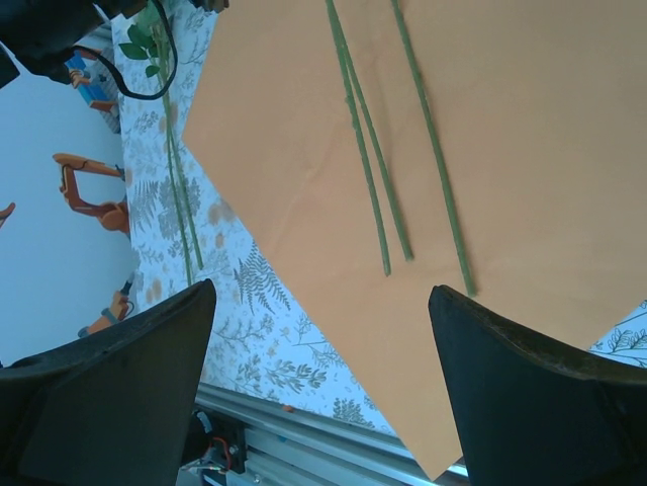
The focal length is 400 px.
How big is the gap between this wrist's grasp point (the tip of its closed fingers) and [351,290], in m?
0.244

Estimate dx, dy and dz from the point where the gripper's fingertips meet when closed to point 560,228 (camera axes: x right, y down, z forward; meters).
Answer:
(0.156, -0.028, 0.111)

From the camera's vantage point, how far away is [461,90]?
0.302 metres

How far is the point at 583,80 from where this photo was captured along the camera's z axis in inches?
9.70

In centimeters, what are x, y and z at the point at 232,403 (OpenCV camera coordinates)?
(-13.1, 22.7, 55.6)

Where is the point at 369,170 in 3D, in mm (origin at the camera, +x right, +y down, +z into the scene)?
(40, -65, 367)

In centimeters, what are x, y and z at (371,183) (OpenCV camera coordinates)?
(4.2, -5.3, 36.6)

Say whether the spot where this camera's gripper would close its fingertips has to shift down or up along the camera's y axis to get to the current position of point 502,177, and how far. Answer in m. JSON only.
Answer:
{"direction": "up", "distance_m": 0.065}

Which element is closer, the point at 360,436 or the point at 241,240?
the point at 360,436

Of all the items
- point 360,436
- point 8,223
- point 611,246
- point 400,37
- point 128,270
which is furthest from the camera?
point 128,270

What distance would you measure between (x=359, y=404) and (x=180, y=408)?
305 millimetres

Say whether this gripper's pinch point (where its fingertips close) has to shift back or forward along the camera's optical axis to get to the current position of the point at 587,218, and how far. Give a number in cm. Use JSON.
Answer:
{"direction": "forward", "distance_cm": 9.9}

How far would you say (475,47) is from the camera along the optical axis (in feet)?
0.961

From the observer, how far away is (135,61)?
733mm

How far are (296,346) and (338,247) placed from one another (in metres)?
0.132

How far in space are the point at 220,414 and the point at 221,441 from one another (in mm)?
38

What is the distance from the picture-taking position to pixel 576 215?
0.830 feet

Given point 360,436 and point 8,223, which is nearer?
point 360,436

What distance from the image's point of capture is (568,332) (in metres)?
0.259

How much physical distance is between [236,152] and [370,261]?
9.99 inches

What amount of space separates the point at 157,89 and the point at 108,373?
70.3cm

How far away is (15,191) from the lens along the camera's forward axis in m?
0.721

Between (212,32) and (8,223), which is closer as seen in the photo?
(212,32)

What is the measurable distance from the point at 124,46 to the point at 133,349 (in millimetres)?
738

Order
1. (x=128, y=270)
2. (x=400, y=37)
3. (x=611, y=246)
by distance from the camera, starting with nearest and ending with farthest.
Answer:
(x=611, y=246) → (x=400, y=37) → (x=128, y=270)

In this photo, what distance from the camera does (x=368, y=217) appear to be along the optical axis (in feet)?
1.215

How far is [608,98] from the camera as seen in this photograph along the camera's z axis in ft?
0.782
